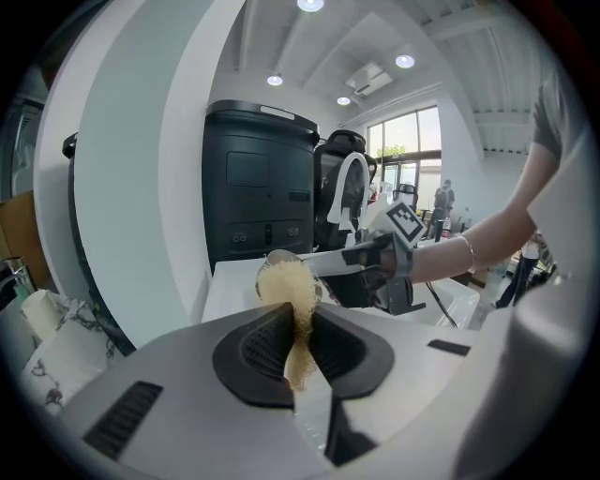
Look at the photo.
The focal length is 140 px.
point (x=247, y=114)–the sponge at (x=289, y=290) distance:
0.55 m
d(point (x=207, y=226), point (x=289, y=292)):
0.48 m
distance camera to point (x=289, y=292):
0.10 m
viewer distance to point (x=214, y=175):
0.42 m
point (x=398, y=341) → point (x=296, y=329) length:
0.07 m
